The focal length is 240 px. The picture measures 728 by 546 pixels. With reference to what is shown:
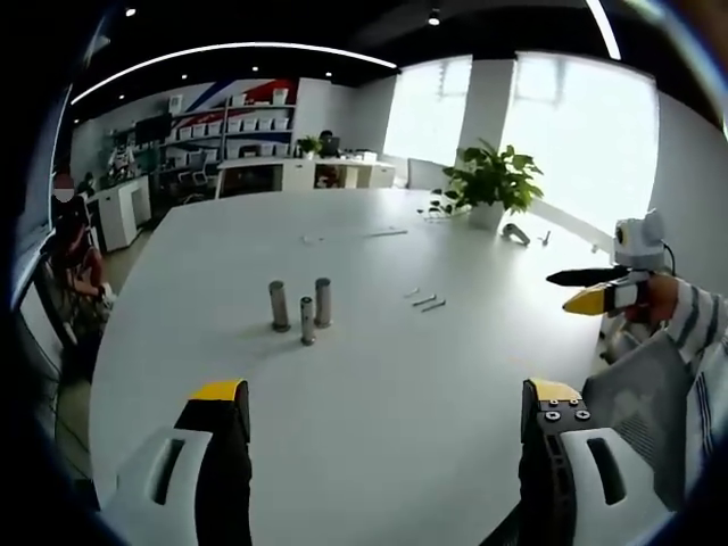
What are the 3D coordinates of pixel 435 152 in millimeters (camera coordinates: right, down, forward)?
(792, -1834, 3128)

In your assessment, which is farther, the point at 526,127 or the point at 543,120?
the point at 526,127

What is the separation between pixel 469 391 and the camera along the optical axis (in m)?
0.24

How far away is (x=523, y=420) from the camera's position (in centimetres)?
8.4

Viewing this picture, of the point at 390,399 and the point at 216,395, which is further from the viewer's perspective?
the point at 390,399

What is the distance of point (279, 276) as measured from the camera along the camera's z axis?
1.288 feet

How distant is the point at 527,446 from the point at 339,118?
5.88 m

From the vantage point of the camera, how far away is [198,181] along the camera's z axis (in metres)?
3.27

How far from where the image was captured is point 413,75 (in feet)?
9.83

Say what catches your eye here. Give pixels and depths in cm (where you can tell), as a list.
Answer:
- striped sleeve (694, 324)
- potted plant (488, 180): 78.7 cm

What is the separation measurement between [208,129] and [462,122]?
4610mm

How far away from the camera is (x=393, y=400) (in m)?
0.23

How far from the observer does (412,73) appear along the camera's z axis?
2.99m

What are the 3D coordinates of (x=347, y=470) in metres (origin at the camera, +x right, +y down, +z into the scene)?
(-0.029, 0.165, 0.156)

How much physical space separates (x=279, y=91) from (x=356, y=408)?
5.46 metres

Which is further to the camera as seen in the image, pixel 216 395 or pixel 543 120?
pixel 543 120

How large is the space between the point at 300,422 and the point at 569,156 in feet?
9.04

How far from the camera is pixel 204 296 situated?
30.9 cm
